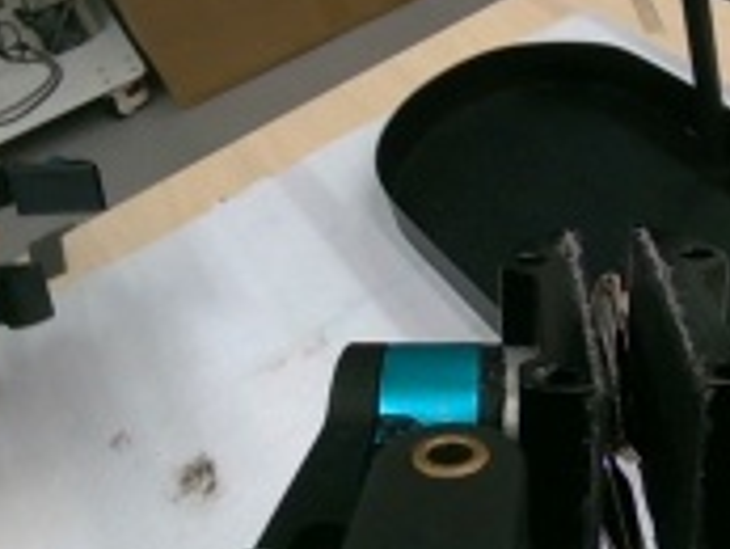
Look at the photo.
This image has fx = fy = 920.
| point (613,128) depth estimate | 47.7 cm. |
| point (689,297) depth value | 8.8 cm. |
| point (360,251) to point (689,297) straight line | 39.3 cm. |
